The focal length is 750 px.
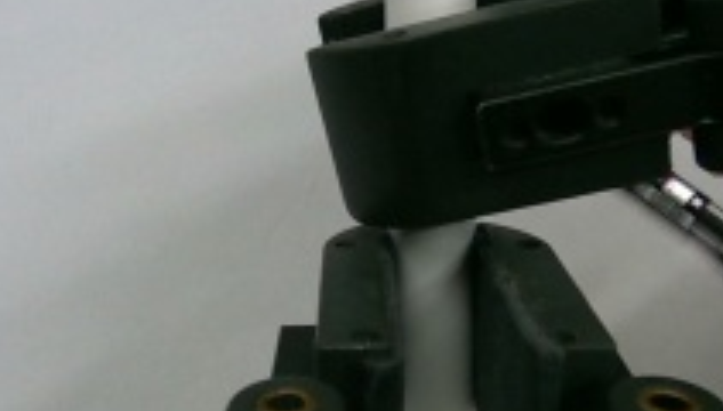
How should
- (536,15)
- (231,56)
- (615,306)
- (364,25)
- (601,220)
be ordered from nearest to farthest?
(536,15) → (364,25) → (615,306) → (601,220) → (231,56)

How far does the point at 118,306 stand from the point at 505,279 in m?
0.128

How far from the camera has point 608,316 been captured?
203 mm

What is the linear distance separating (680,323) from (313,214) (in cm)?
10.7

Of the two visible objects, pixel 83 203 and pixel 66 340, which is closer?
pixel 66 340

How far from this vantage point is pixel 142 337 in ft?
0.594

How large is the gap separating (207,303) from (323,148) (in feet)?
0.220

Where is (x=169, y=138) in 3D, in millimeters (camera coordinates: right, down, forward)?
(-58, -20, 228)

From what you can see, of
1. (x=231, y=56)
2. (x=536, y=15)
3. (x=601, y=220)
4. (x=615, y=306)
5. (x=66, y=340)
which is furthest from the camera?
(x=231, y=56)

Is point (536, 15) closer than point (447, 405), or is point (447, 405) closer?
point (536, 15)

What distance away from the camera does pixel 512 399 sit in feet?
0.267

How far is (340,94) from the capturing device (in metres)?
0.078

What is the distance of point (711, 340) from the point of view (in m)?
0.202

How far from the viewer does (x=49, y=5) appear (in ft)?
0.861

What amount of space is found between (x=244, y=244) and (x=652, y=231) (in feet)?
0.405

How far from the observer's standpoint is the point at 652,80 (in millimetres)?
79

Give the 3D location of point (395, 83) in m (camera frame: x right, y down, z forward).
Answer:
(0.003, -0.012, 0.074)

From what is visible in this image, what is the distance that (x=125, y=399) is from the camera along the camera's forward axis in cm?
17.0

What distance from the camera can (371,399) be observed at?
0.240 ft

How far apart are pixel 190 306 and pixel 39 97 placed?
9.2 centimetres

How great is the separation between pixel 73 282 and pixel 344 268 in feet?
0.399

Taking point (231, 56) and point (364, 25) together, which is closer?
point (364, 25)

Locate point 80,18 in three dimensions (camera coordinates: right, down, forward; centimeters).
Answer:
(-9.7, -6.4, 26.0)
